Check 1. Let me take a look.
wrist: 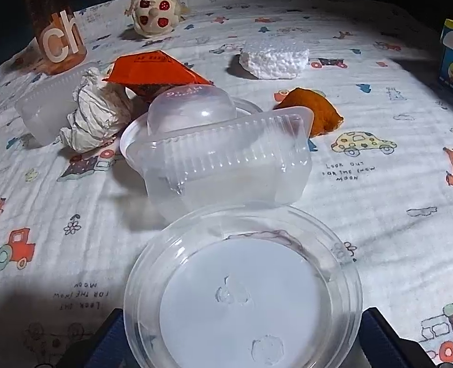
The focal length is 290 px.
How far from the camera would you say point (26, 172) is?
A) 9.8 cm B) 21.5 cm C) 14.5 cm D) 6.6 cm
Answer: B)
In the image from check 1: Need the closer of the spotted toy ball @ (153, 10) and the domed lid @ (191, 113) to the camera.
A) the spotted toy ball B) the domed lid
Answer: B)
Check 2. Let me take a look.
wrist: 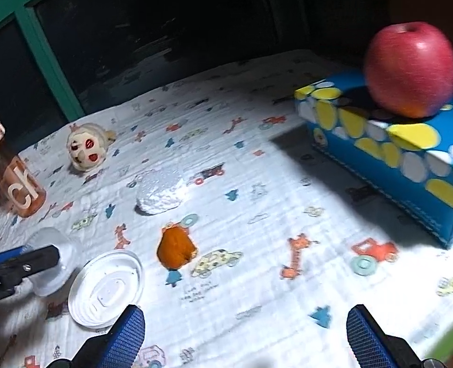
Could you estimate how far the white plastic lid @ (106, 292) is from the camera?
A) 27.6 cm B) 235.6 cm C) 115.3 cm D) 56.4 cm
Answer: A)
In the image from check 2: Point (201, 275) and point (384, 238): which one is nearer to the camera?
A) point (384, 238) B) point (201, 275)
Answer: A)
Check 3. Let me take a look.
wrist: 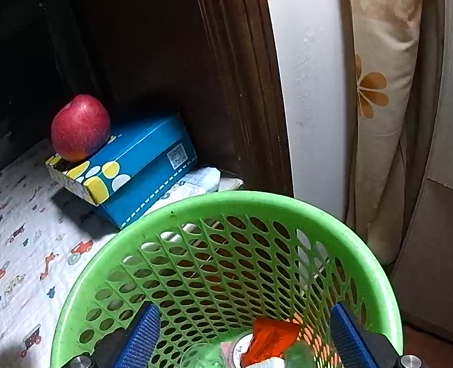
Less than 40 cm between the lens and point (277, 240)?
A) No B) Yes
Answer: B)
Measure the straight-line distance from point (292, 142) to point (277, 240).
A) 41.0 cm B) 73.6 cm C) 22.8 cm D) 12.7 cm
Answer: C)
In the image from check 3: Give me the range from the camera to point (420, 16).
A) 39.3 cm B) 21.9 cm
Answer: A)
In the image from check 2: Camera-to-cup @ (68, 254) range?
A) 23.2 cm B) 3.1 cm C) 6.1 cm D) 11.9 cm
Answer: A)
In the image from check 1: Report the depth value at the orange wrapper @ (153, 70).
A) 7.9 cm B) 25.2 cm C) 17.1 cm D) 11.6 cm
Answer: C)
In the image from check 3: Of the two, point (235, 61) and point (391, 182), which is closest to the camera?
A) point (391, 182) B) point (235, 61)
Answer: B)
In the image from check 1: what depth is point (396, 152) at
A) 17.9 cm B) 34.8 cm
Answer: A)
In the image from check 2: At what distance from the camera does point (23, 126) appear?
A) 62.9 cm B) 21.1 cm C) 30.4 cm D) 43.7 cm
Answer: A)
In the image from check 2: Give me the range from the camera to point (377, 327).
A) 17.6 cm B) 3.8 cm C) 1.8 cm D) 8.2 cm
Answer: D)
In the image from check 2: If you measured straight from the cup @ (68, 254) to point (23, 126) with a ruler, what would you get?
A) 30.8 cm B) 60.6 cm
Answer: B)
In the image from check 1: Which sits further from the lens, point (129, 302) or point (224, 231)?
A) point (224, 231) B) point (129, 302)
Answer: A)
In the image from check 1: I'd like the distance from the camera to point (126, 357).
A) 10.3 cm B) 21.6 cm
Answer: A)
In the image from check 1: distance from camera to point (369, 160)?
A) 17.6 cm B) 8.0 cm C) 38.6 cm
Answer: A)
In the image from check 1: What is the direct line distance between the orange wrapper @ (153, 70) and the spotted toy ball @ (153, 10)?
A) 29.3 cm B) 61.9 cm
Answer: A)
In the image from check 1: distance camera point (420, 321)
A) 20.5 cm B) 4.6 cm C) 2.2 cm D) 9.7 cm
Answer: D)
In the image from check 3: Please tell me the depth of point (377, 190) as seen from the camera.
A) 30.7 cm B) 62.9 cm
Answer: B)
